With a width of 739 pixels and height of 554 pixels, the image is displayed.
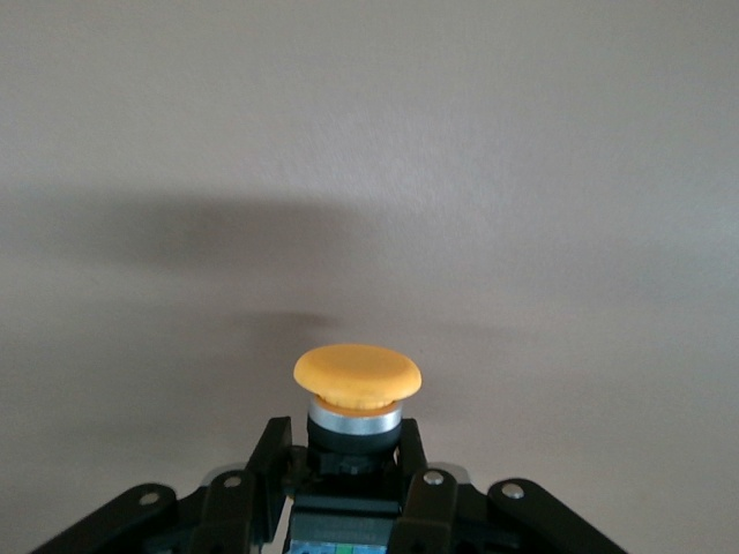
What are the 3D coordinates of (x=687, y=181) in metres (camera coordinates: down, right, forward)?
(-0.047, 0.154, 0.216)

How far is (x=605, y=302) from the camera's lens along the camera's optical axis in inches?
8.73

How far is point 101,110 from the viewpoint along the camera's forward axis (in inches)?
7.17

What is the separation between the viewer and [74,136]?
18.3 centimetres

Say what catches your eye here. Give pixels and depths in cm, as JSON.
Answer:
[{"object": "button", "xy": [355, 398], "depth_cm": 12.7}, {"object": "table", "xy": [370, 139], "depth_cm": 19.6}]

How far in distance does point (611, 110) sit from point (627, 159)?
0.03 m

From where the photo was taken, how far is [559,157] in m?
0.21

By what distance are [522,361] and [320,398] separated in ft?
0.41

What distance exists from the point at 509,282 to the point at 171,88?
17.2 centimetres

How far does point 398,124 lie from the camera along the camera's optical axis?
0.644 ft

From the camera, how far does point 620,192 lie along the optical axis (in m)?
0.21

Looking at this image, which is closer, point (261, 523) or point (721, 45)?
point (261, 523)

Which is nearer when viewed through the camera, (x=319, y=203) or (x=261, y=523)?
(x=261, y=523)

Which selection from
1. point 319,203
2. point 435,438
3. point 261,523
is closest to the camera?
point 261,523

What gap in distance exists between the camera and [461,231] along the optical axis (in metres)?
0.21

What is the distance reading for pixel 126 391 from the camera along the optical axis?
20.3cm

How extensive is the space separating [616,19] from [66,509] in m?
0.34

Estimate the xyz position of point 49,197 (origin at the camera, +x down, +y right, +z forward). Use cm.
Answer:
(-3.4, -13.6, 18.6)
